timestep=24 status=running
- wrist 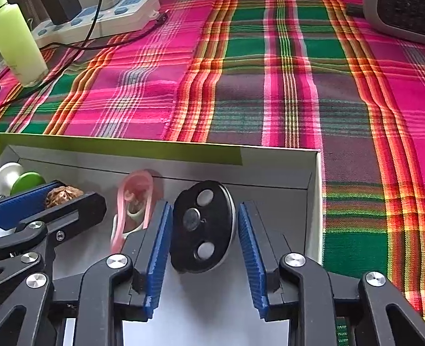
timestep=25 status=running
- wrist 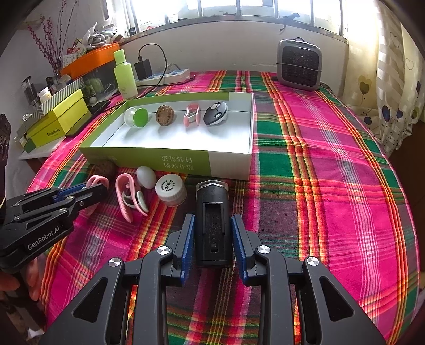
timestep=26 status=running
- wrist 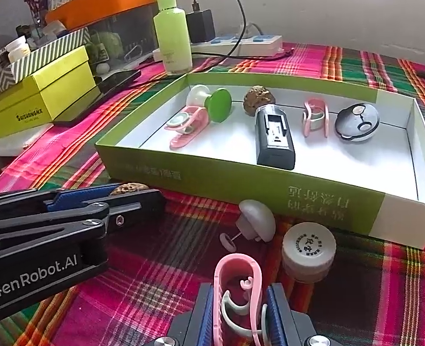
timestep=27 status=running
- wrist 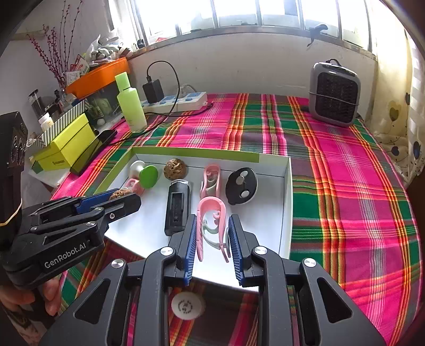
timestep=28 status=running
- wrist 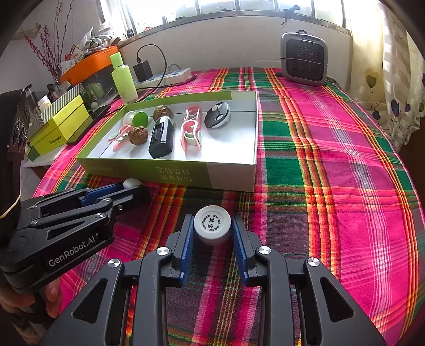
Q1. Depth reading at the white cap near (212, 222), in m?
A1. Looking through the camera, the white cap near (212, 222) is about 0.112 meters away.

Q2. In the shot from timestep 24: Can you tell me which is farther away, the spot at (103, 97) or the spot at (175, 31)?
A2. Measured from the camera, the farther of the spot at (103, 97) and the spot at (175, 31) is the spot at (175, 31).

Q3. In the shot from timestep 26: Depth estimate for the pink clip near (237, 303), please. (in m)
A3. The pink clip near (237, 303) sits 0.109 meters from the camera.

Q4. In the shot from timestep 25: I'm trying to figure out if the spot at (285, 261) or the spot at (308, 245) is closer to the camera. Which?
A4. Comparing how far the spot at (285, 261) and the spot at (308, 245) are from the camera, the nearer is the spot at (285, 261).

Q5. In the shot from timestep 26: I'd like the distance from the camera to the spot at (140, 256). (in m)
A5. The spot at (140, 256) sits 0.157 meters from the camera.

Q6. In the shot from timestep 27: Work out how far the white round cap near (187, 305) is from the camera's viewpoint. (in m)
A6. The camera is separated from the white round cap near (187, 305) by 0.105 meters.

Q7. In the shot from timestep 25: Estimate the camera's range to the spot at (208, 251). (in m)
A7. Measured from the camera, the spot at (208, 251) is 0.098 meters away.

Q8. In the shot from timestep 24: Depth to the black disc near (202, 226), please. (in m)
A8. Along the camera's viewing axis, the black disc near (202, 226) is 0.121 meters out.

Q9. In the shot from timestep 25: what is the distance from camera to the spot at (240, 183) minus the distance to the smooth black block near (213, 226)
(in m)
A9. The range offset of the spot at (240, 183) beyond the smooth black block near (213, 226) is 0.054 meters.

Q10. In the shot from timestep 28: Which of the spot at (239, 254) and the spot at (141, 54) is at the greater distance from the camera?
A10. Of the spot at (239, 254) and the spot at (141, 54), the one farther from the camera is the spot at (141, 54).

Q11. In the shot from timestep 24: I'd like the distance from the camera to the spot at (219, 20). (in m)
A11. The spot at (219, 20) has a depth from the camera of 0.277 meters.

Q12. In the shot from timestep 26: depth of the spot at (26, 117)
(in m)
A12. The depth of the spot at (26, 117) is 0.423 meters.

